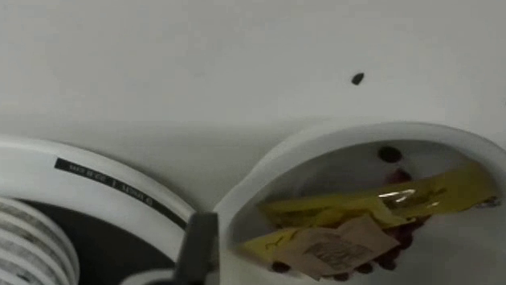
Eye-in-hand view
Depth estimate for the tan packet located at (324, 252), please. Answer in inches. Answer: The depth is 11.0 in.
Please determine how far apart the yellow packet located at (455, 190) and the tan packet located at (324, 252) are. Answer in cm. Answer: Just about 6.8 cm.
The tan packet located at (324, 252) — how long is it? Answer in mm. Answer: close to 52 mm
